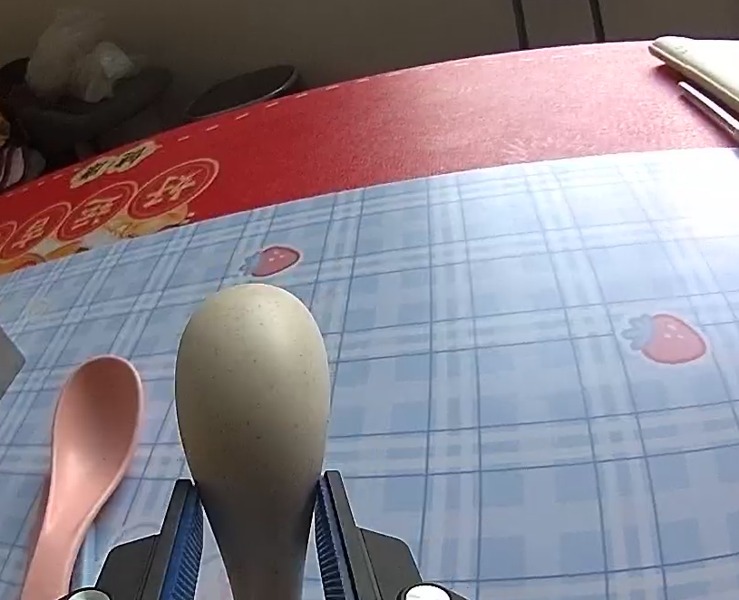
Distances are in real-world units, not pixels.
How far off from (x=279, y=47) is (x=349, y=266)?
100.6cm

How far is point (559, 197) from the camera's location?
256 millimetres

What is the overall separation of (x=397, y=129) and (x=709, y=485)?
0.29 meters

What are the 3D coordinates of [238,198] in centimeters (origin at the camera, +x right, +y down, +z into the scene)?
(-8.0, -6.5, 34.0)

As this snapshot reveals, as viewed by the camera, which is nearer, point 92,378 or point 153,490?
point 153,490

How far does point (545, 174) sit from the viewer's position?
27.4 centimetres

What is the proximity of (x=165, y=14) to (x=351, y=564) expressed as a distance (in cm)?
124.1

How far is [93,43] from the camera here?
3.048ft

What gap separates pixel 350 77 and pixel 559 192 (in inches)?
38.31

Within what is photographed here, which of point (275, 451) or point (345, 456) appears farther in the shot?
point (345, 456)

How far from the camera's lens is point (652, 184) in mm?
248

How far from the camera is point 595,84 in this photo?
35.2cm

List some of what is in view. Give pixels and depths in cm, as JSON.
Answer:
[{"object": "cream spoon", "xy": [251, 388], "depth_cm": 11.1}]

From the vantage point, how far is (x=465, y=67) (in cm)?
42.8

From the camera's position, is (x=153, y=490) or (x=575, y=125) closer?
(x=153, y=490)

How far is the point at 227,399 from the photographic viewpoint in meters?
0.11

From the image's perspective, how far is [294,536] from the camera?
110 mm

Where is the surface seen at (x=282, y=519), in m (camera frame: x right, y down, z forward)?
(-0.017, 0.046, 0.109)
